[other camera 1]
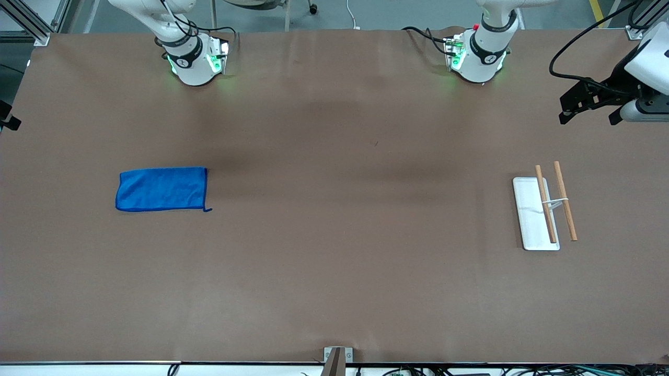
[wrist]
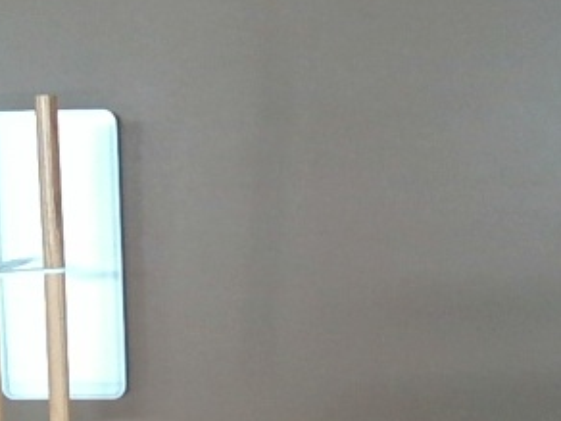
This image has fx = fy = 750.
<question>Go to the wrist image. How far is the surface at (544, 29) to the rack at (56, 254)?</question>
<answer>16.9 in</answer>
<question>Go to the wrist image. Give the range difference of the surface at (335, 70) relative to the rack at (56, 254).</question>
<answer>3.7 in</answer>
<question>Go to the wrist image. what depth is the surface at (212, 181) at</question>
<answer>24.7 in</answer>
